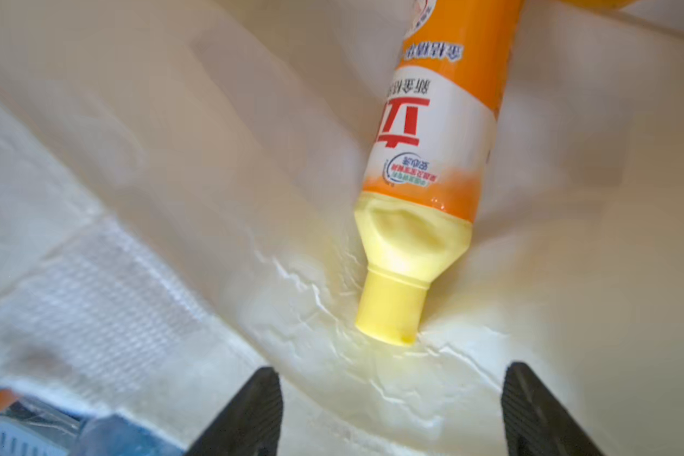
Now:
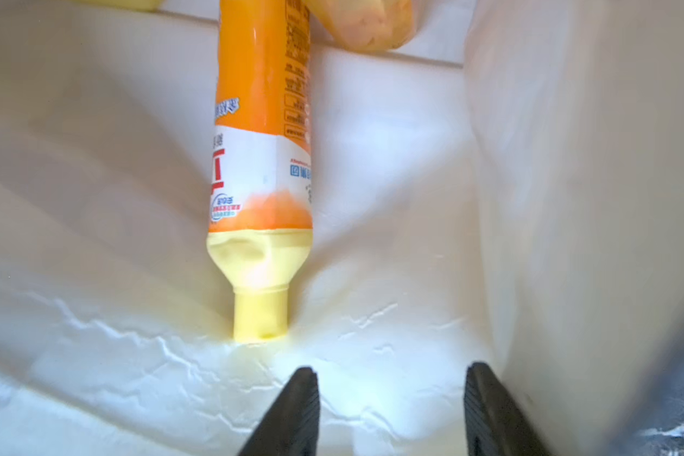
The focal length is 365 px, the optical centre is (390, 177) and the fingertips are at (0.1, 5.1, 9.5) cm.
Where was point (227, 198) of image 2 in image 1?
[419, 161]
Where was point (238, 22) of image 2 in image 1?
out of view
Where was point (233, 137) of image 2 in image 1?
[440, 89]
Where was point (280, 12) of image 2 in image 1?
out of view
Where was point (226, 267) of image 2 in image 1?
[379, 239]
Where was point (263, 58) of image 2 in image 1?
[492, 2]
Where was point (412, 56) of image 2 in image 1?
[636, 18]
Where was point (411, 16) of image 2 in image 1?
out of view
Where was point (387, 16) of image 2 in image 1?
out of view
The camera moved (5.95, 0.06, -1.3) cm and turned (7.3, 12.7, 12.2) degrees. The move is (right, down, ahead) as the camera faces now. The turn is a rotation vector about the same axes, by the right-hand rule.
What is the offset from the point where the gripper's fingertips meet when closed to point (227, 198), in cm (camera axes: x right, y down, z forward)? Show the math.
In image 1: (419, 161)
Lens distortion: small
Without the rotation = (419, 161) rotated by (-7.3, -12.7, -12.2) degrees = (339, 210)
Parallax in x = 339 - 227 = 112 px
Pixels from centre = 339 - 390 = -51 px
Depth = (focal length * move right - pixels from centre * move ahead) / parallax = (365 * 5.95 - (-51) * (-1.3)) / 112 = (2171.75 - 66.3) / 112 = 2105.45 / 112 = 18.8 cm
Right of the camera = (x - centre x) * depth / focal length = (227 - 390) * 18.8 / 365 = -8.4 cm
Down from the camera = (y - centre y) * depth / focal length = (198 - 177) * 18.8 / 365 = 1.1 cm
Offset = (right, down, depth) - fingertips = (-8.4, 1.1, 18.8) - (0.1, 5.1, 9.5) = (-8.5, -4.0, 9.3) cm
Would the fingertips close on that exact spot? no
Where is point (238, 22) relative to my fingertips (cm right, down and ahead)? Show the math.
In image 1: out of view, so can't triangulate
Depth by eye: about 19.7 cm
Right of the camera: about -8.3 cm
Down from the camera: about -7.8 cm
Offset = (right, down, depth) - fingertips = (-8.3, -7.8, 19.7) - (0.1, 5.1, 9.5) = (-8.4, -12.9, 10.2) cm
Would the fingertips close on that exact spot? no
